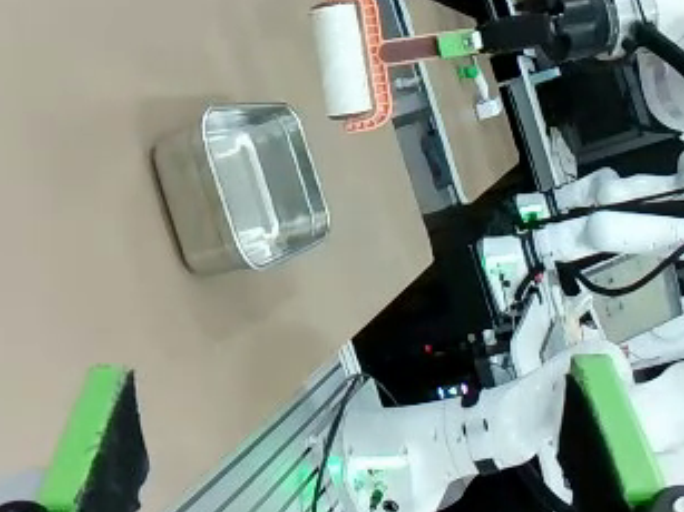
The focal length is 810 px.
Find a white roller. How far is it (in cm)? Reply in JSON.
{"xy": [339, 47], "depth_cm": 71.7}
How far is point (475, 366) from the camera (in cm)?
206.9
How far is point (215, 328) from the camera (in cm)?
60.2
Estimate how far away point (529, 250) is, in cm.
213.9
